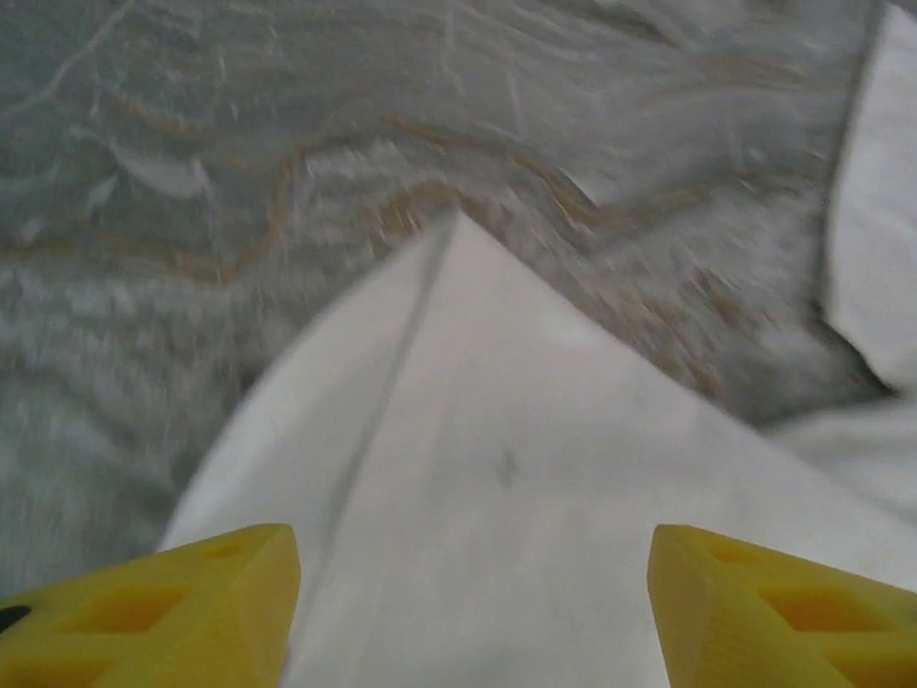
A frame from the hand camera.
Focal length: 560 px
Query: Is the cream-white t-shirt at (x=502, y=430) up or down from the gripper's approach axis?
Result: Down
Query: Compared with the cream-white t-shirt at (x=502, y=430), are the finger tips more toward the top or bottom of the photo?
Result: Bottom
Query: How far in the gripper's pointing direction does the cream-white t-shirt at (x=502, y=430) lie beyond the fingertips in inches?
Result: Roughly 4 in
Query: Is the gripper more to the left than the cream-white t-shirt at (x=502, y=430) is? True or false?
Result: True
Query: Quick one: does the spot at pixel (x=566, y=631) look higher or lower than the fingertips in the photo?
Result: Lower
